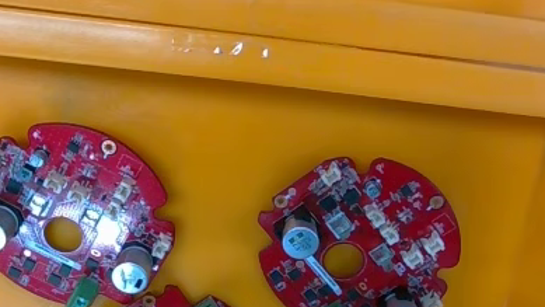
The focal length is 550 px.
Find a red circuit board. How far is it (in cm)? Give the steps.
Location: (406, 209)
Opposite edges: (266, 276), (453, 212)
Size in pixels = sqrt((453 - 266)**2 + (276 - 212)**2) = 198 px
Real size ~ 9.0 cm
Distance from the camera = focal length * real size / size in pixels = 550 * 9.0 / 198 = 25.0 cm
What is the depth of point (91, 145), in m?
0.234
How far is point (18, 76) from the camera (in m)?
0.238
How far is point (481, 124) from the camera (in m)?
0.251
